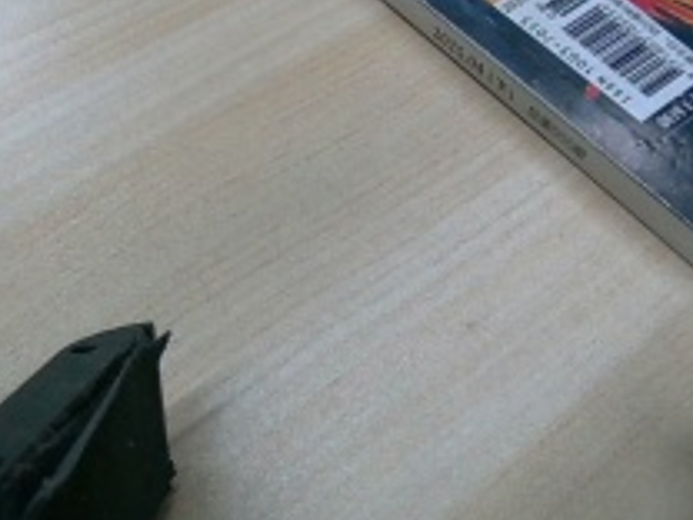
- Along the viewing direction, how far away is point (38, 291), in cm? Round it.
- approx. 12 centimetres
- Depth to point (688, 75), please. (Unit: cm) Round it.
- approx. 13 centimetres
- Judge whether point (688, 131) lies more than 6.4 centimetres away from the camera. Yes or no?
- yes
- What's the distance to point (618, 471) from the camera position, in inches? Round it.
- approx. 4 inches
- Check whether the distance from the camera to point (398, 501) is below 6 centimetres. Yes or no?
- no
